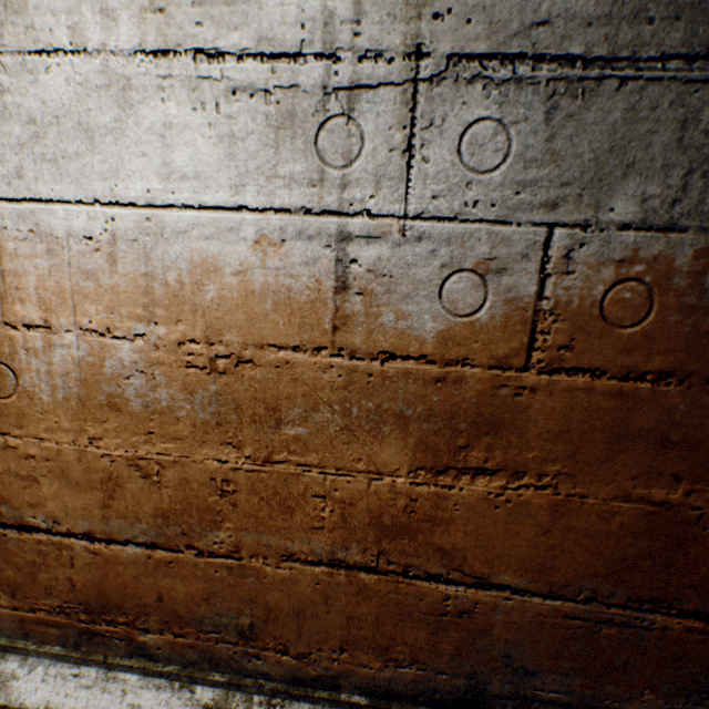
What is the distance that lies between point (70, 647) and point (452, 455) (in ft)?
4.74

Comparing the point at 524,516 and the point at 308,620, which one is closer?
the point at 524,516

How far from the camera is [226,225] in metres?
0.88

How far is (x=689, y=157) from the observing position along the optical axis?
0.76m

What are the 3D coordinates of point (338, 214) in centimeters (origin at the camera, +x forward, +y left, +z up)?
(85, 4, 34)

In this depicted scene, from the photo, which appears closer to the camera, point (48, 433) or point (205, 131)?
point (205, 131)

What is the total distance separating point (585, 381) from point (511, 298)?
276mm

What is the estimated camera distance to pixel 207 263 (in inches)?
35.6

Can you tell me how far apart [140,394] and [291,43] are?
95cm

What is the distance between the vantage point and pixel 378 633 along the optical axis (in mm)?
1064

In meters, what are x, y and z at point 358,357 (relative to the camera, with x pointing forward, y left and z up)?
(0.91, -0.01, -0.01)

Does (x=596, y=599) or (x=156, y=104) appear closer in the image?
(x=156, y=104)

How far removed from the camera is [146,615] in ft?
3.75

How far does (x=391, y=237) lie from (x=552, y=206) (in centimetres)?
36

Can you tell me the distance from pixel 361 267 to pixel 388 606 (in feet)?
3.19

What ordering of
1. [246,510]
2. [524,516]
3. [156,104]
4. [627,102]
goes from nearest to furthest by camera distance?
[627,102]
[156,104]
[524,516]
[246,510]

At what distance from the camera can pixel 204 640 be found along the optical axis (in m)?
1.14

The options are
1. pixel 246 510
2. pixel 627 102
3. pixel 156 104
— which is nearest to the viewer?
pixel 627 102

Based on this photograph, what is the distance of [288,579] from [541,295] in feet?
3.47

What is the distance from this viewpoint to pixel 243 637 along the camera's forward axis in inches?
44.1

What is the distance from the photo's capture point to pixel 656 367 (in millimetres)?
842

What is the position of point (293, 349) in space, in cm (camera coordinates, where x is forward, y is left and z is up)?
(92, 16, 1)

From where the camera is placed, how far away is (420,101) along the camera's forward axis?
79cm
